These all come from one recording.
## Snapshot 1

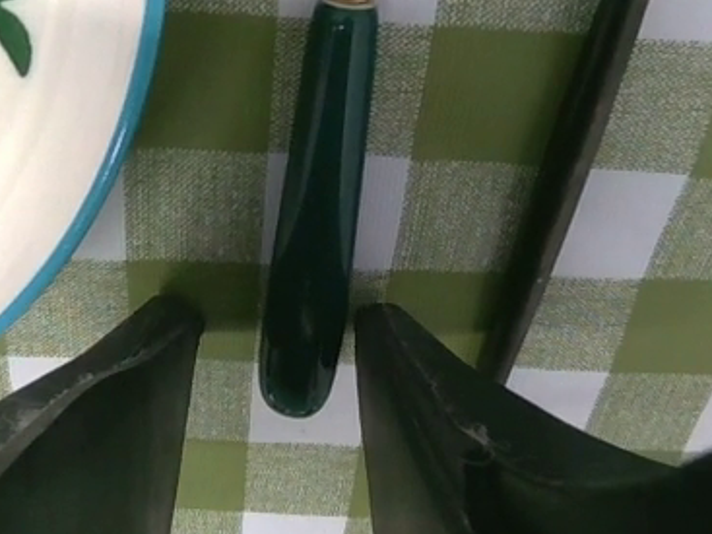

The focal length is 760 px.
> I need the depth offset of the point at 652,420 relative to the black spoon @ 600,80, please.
approx. 0.055 metres
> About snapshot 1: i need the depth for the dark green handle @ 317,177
approx. 0.125 metres
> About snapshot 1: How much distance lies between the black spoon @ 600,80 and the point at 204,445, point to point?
approx. 0.110 metres
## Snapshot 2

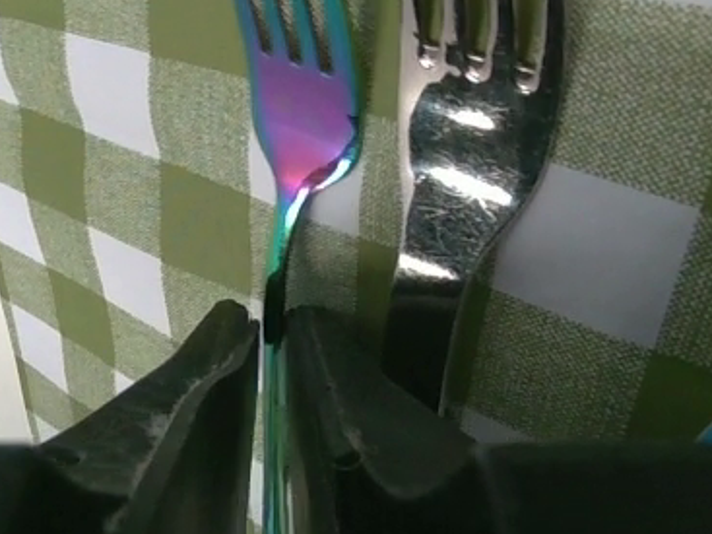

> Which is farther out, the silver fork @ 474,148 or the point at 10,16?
the point at 10,16
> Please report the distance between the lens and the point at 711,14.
approx. 0.088 metres
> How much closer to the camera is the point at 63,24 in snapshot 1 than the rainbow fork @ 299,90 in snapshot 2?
0.020 metres
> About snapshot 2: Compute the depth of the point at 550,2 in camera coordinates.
approx. 0.095 metres
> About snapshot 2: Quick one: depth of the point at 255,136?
approx. 0.137 metres
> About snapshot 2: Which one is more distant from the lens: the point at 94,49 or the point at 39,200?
the point at 39,200
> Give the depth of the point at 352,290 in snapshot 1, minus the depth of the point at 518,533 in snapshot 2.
0.117 metres
